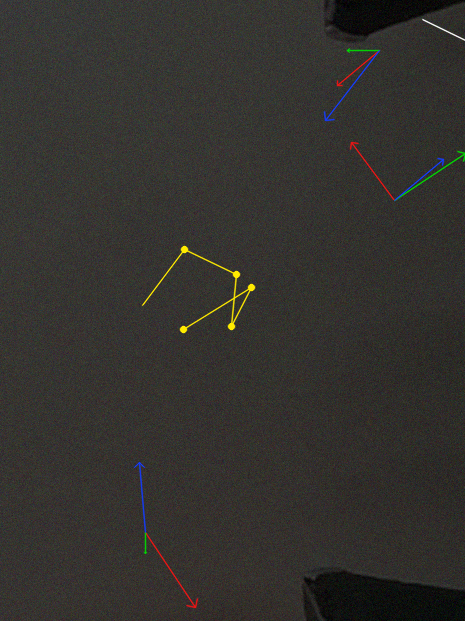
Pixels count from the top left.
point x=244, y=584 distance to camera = 158 mm.
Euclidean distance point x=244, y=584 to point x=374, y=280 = 60 mm.
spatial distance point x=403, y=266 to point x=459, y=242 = 11 mm.
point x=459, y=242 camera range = 132 mm.
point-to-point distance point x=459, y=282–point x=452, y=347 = 10 mm.
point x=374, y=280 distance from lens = 143 mm.
